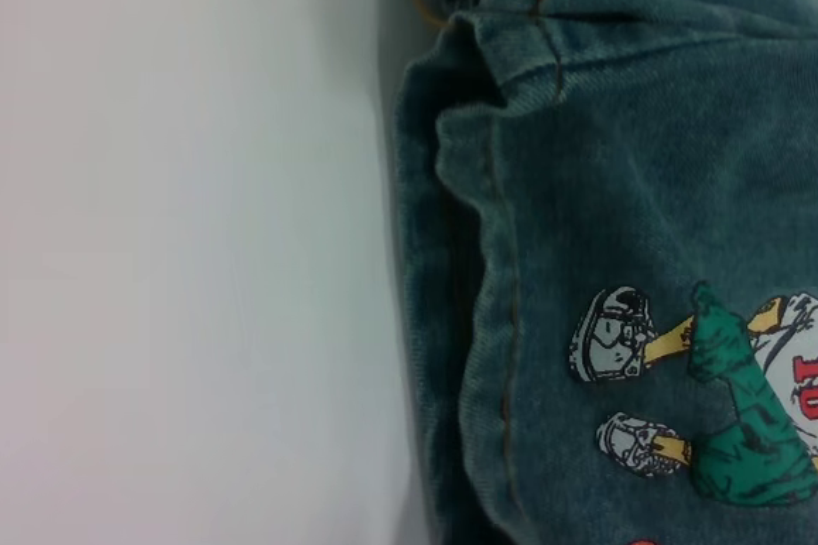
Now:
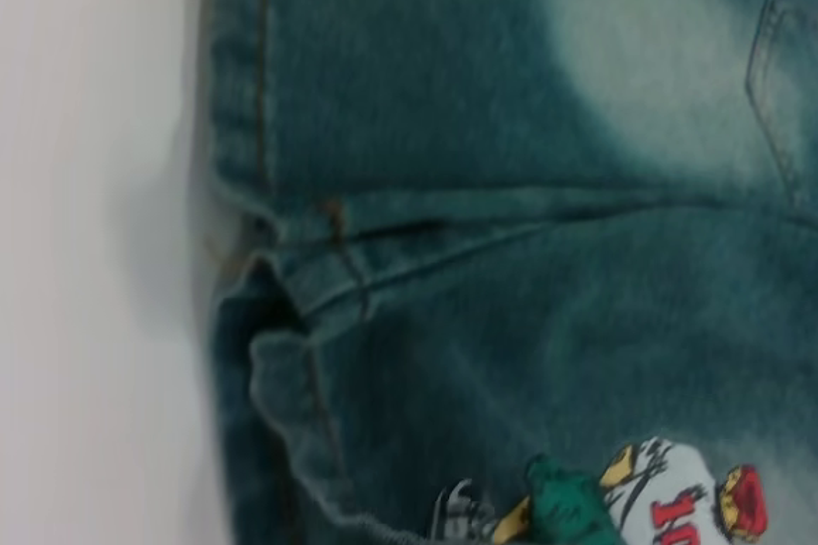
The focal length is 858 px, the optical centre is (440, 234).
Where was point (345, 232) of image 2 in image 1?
[543, 7]
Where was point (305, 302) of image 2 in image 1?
[504, 70]
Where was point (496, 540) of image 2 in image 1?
[650, 353]
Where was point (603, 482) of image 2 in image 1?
[751, 327]
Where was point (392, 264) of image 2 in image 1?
[589, 47]
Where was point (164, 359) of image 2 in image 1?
[351, 122]
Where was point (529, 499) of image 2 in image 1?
[693, 319]
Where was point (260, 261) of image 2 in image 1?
[461, 22]
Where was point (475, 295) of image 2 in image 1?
[657, 105]
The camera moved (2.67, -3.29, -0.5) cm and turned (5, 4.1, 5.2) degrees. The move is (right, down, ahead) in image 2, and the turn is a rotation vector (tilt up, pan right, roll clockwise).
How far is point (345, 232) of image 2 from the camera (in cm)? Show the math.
In image 1: (543, 7)
Lens distortion: small
Corrected for the turn = (543, 7) rotated by (-5, -4.1, -5.2) degrees = (463, 81)
Parallax in y = 81 - 232 = -151 px
Pixels from centre = 81 - 234 = -153 px
Depth = (focal length * move down - pixels from centre * move ahead) / parallax = (858 * (-3.29) - (-153) * (-0.5)) / (-151) = (-2822.82 - 76.5) / (-151) = -2899.32 / (-151) = 19.2 cm
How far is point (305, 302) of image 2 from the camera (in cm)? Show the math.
In image 1: (504, 70)
Lens distortion: small
Corrected for the turn = (504, 70) rotated by (-5, -4.1, -5.2) degrees = (431, 144)
Parallax in y = 144 - 302 = -158 px
Pixels from centre = 144 - 234 = -90 px
Depth = (focal length * move down - pixels from centre * move ahead) / parallax = (858 * (-3.29) - (-90) * (-0.5)) / (-158) = (-2822.82 - 45) / (-158) = -2867.82 / (-158) = 18.2 cm
